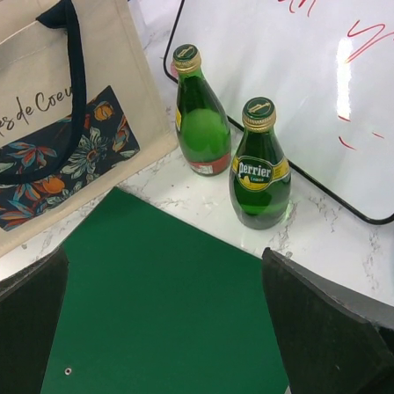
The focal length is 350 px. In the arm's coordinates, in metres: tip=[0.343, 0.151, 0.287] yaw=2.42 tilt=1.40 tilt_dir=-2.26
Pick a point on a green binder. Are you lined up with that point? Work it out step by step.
Green binder: pixel (162, 326)
Where the gripper would land, going straight down: (214, 347)
Gap right in the picture ≈ -0.055 m
Gap up in the picture ≈ 0.023 m
Picture right, in the arm's axes = (cos(yaw), sin(yaw)) = (cos(2.42), sin(2.42)) = (-0.751, 0.661)
Picture up, in the arm's axes = (-sin(yaw), cos(yaw)) = (-0.661, -0.751)
Move = gap right × picture right + gap up × picture up = -0.055 × (-0.751, 0.661) + 0.023 × (-0.661, -0.751) = (0.026, -0.054) m
Target = tip + move = (0.343, 0.151) + (0.026, -0.054) = (0.369, 0.097) m
Distance to move = √(0.026² + (-0.054)²) = 0.060 m
Lined up (within 0.02 m)? 0.060 ≥ 0.02, so no
